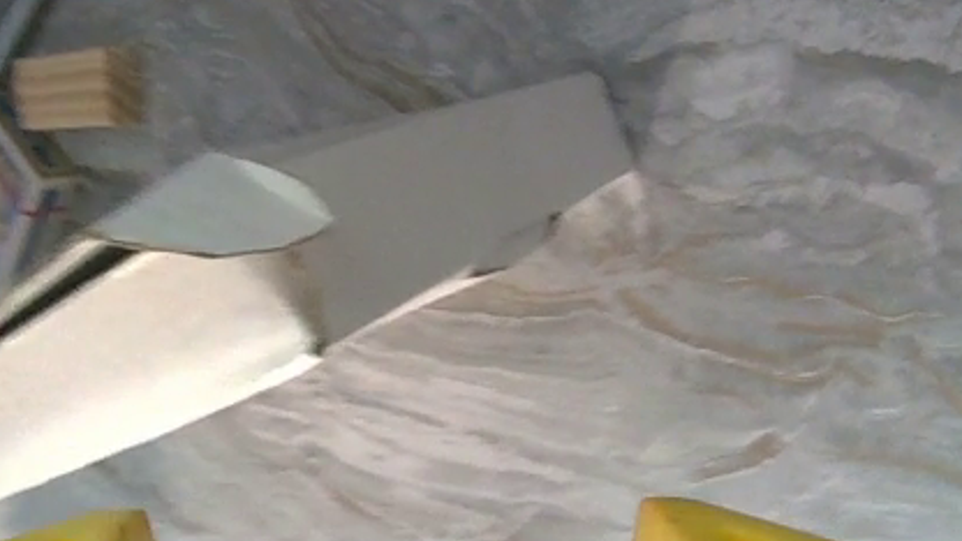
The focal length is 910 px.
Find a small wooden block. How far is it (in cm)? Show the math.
Position in the image: (91, 89)
Opposite edges: (74, 51), (80, 125)
Span in pixels = √((80 - 74)² + (125 - 51)²) = 74 px
Real span ≈ 2.8 cm
Depth = focal length · real span / span in pixels = 910 · 2.8 / 74 = 34.4 cm
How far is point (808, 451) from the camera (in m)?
0.213
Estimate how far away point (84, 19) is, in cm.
35.9
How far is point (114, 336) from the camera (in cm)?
14.3
